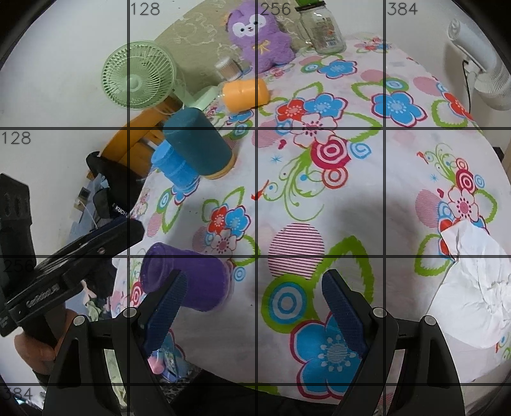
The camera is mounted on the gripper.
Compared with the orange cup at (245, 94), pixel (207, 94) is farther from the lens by 18.9 centimetres.
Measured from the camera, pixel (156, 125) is 68.7 centimetres away.
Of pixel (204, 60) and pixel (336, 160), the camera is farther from pixel (204, 60).
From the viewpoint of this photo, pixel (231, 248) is 22.7 centimetres away.
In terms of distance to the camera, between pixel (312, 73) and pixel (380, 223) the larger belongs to pixel (312, 73).
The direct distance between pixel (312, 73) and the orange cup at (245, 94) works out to 15.2 centimetres.
